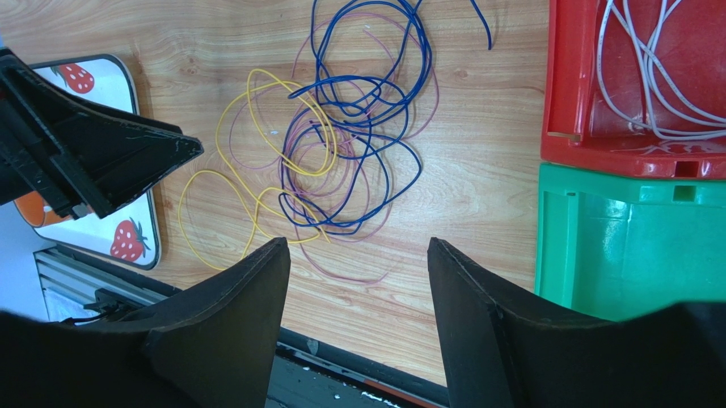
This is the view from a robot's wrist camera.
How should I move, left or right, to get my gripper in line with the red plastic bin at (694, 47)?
right
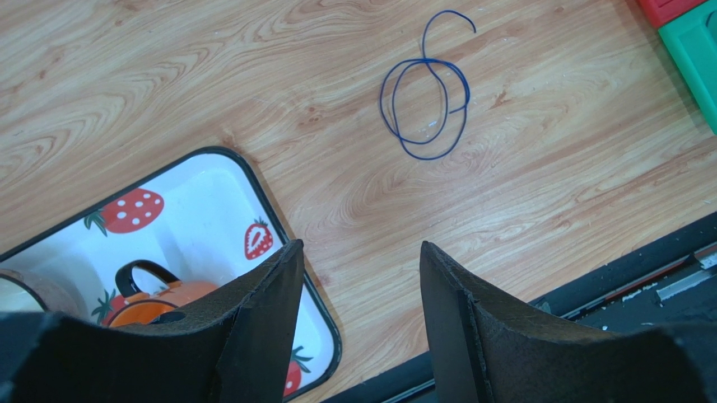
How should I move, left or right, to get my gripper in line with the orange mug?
left
